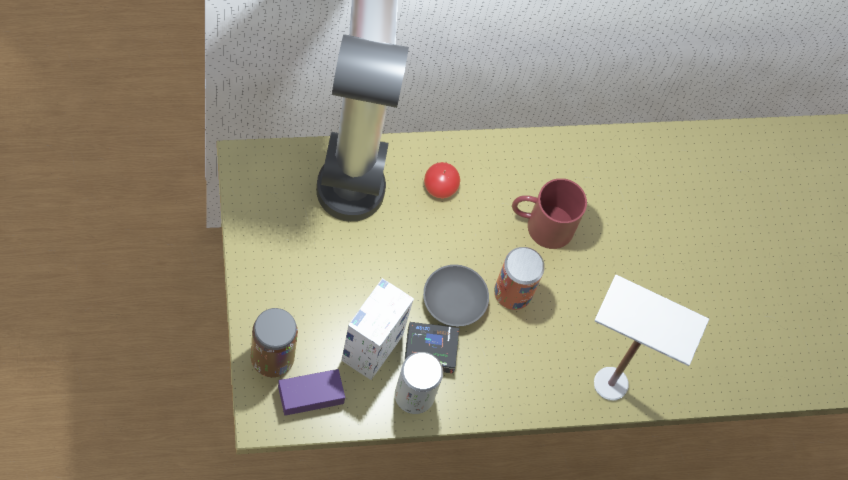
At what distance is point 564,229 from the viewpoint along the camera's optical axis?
2.931 meters

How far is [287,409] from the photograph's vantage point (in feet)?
9.216

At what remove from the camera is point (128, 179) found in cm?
378.5

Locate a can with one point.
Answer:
[418,382]

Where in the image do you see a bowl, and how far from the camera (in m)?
[456,295], 2.948 m

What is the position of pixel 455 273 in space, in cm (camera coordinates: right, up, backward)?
(5.3, -5.6, -295.1)

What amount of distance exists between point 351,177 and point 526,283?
0.332 m

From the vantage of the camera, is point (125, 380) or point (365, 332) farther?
point (125, 380)

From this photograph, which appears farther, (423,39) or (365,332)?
(423,39)

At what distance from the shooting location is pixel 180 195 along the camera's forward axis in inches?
148.94

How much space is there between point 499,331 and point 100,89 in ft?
4.378

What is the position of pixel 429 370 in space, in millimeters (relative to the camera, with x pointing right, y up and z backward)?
(9, -204, -2765)

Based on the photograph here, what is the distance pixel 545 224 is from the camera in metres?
2.933

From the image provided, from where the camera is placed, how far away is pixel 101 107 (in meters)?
3.845

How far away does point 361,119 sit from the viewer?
2.638 m

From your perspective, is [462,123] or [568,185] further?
[462,123]

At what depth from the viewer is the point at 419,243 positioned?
298.3cm

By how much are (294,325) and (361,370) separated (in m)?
0.173

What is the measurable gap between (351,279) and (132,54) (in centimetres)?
119.3
